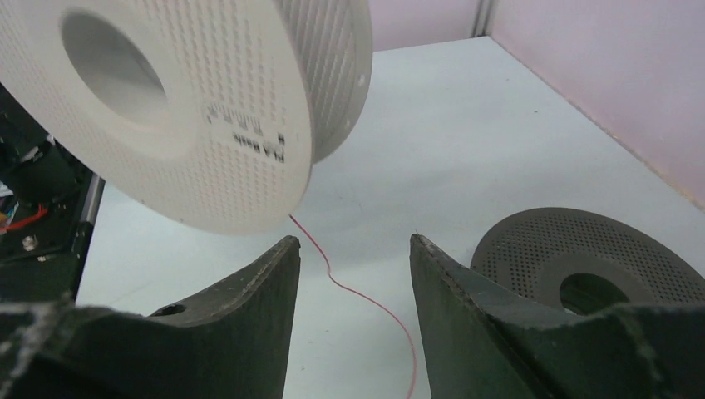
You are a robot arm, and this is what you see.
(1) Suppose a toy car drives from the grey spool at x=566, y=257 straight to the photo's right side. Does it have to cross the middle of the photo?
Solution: no
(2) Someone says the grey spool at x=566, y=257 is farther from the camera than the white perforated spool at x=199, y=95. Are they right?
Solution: yes
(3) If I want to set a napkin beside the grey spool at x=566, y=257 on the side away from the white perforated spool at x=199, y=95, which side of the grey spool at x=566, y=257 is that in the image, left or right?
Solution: right
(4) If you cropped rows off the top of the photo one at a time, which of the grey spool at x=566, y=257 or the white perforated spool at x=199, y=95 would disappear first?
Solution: the white perforated spool
